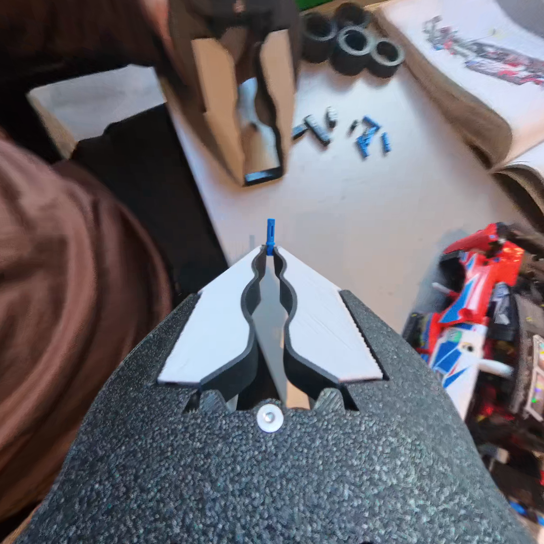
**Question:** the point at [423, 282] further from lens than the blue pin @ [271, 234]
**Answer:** yes

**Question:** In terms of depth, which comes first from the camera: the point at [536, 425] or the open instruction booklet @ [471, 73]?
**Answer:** point at [536, 425]

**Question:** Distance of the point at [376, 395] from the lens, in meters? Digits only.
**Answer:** 0.060

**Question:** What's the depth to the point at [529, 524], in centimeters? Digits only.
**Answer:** 14.9

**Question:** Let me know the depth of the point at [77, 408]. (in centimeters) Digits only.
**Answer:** 17.4

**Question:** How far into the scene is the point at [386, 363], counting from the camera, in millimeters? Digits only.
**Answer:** 68

